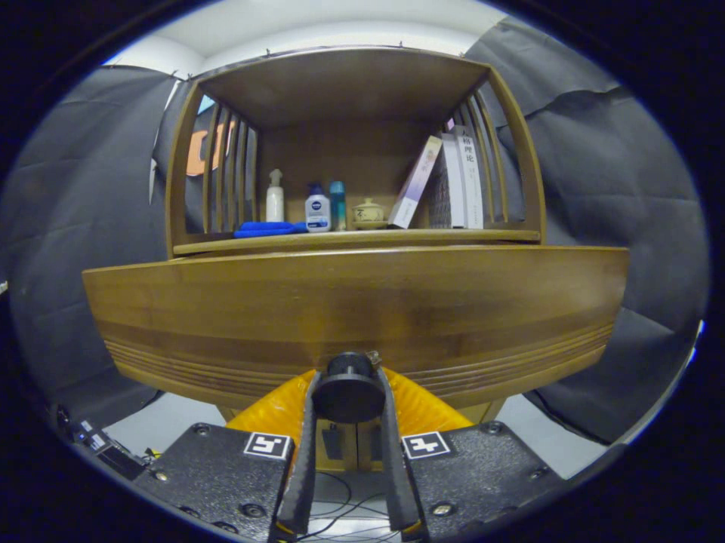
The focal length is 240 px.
Which sits further from the lens, the teal bottle at (337, 206) or the blue cloth at (266, 228)?
The teal bottle
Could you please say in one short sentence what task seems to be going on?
A gripper is holding a round black object in front of a wooden shelf.
Is the white spray bottle at (275, 197) out past 300mm from the camera? Return a boolean.
True
For this photo, is the point at (492, 133) or the point at (324, 275) closer to the camera?
The point at (324, 275)
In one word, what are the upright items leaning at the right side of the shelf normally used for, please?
Reading
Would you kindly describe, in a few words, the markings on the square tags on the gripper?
Black and white blocky patterns
